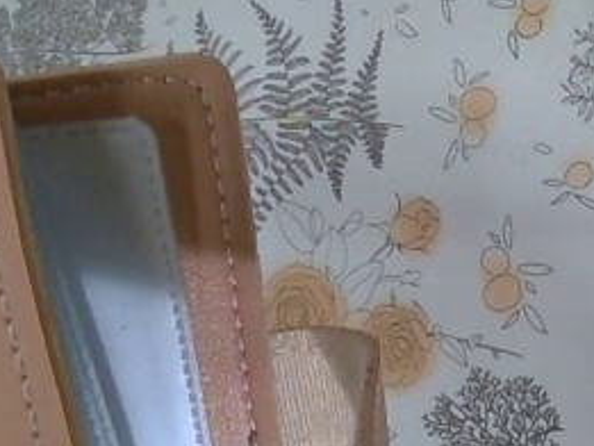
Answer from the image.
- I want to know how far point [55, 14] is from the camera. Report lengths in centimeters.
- 44.1 cm.
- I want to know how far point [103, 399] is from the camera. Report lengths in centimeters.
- 10.4 cm.
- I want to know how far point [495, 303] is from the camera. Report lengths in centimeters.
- 27.1 cm.
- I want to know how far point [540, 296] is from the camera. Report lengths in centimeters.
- 26.2 cm.
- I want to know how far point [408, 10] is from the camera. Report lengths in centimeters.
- 30.5 cm.
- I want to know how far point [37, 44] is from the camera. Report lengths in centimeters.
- 44.8 cm.
